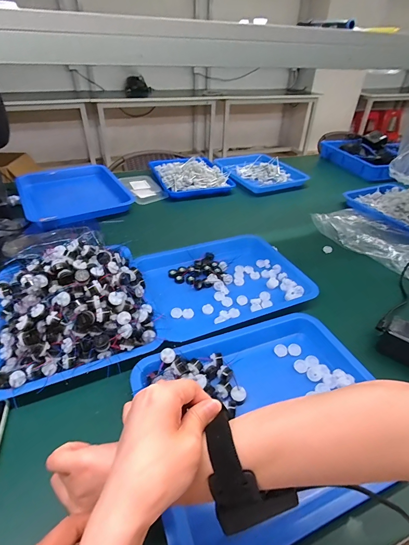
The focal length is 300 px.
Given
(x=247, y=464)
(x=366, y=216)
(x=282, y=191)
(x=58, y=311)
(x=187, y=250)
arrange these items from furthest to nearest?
(x=282, y=191) > (x=366, y=216) > (x=187, y=250) > (x=58, y=311) > (x=247, y=464)

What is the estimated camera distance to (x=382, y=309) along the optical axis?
0.673 metres

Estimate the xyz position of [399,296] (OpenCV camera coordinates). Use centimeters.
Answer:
(41.8, 5.1, 64.4)

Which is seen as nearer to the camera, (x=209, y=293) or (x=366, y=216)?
(x=209, y=293)

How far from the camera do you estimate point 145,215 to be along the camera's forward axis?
97.2cm

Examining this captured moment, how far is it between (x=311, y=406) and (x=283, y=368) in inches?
10.45

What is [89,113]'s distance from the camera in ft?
8.113

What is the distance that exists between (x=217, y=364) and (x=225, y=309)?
0.138 m

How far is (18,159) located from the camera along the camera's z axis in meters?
2.100

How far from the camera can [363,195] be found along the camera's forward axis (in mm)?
1050

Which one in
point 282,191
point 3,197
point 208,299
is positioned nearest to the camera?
point 208,299

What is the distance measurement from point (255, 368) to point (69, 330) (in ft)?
0.934

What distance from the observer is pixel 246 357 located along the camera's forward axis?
1.607 feet

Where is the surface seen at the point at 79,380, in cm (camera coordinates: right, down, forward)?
(-17.4, 15.0, 41.6)

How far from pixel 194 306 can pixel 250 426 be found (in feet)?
1.176

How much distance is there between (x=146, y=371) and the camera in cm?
43.1

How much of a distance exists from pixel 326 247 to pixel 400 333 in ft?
1.085

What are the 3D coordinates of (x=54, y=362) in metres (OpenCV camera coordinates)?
(-0.211, 0.127, 0.423)

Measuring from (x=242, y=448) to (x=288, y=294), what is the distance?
0.417 meters

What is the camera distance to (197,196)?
1.021 m

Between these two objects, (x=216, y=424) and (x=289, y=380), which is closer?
(x=216, y=424)

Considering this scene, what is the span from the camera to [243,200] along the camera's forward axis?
1.078 meters

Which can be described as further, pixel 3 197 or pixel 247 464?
pixel 3 197
